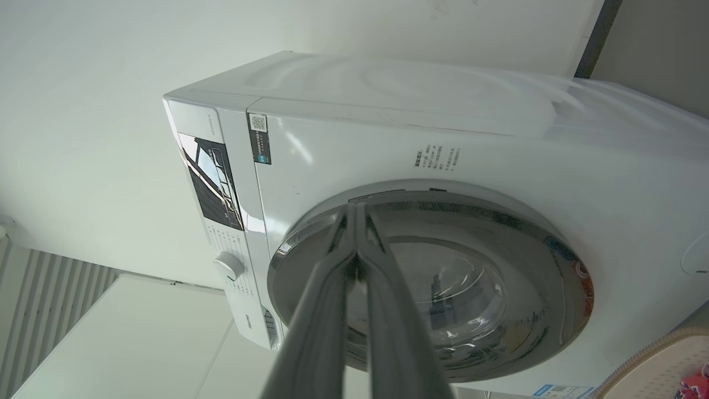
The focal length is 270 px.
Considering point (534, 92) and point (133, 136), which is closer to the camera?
point (534, 92)

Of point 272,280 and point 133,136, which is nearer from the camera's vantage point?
point 272,280

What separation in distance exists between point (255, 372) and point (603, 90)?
1.613m

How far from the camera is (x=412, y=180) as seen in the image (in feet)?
1.118

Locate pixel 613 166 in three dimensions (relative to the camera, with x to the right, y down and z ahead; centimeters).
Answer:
(29.1, -3.2, 29.3)

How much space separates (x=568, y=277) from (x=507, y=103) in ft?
0.850

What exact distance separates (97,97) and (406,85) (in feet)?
4.036

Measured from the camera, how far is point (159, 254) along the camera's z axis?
5.041ft

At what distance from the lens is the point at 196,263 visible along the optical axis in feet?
5.038

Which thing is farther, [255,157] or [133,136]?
[133,136]

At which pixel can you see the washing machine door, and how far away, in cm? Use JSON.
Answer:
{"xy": [471, 288], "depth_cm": 50.1}

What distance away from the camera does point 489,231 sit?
316 mm

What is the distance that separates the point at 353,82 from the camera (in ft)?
1.564

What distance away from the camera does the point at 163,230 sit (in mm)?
1410

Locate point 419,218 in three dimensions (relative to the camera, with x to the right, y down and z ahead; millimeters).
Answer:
(78, 26, 317)

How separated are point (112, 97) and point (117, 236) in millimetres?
870

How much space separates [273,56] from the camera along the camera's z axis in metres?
0.689

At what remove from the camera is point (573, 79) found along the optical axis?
67.5 centimetres
